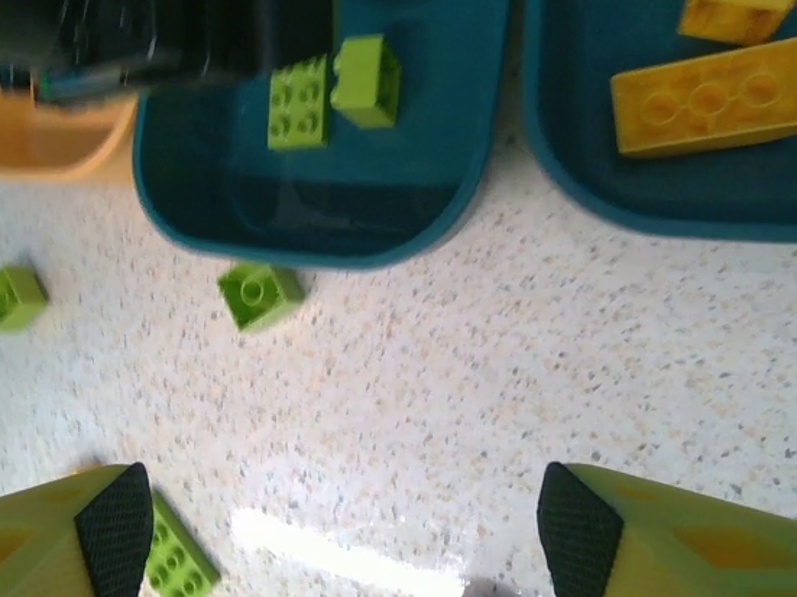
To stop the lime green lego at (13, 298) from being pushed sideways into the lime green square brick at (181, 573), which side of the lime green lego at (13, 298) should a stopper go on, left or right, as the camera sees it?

right

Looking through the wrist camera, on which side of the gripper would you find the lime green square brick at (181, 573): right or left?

left

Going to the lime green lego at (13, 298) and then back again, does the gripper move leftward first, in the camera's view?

yes

